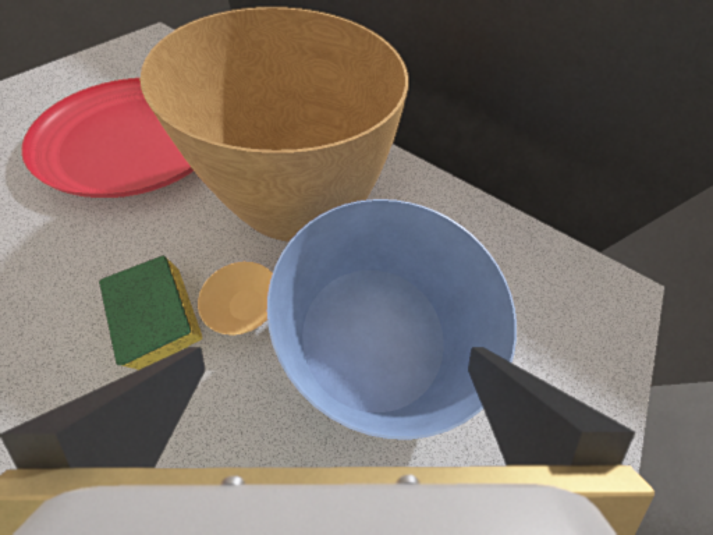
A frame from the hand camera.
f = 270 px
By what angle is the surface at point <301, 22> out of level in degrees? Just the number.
89

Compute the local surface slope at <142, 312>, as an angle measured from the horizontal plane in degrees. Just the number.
0

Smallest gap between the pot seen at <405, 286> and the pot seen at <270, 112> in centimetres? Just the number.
2

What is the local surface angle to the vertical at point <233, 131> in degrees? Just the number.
13

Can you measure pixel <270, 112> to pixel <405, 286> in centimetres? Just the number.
33

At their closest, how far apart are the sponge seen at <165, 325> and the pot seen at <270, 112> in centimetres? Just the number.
9

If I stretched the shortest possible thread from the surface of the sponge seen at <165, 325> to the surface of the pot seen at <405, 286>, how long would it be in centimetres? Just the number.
10

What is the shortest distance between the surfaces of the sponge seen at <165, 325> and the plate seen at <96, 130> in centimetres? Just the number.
12

